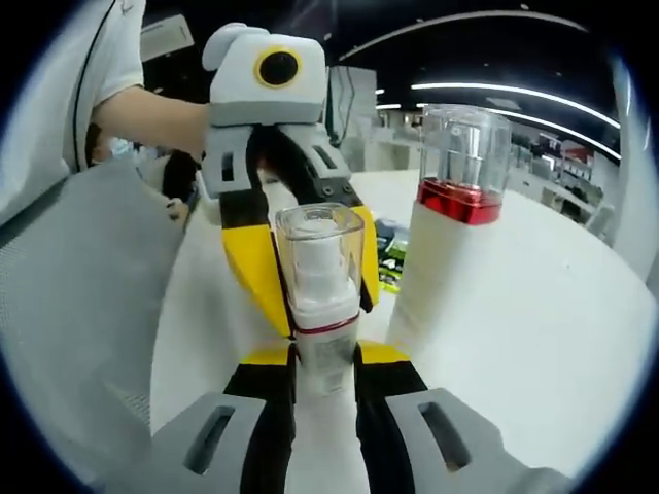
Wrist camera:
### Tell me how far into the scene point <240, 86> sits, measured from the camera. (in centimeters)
Approximately 9.4 cm.

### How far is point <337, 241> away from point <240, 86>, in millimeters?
109 mm or so.

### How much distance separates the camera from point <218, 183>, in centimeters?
About 9.6 cm.

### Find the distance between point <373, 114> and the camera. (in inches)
161.8 in from the camera.

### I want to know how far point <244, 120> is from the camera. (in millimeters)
The depth is 116 mm.

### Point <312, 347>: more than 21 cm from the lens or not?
no

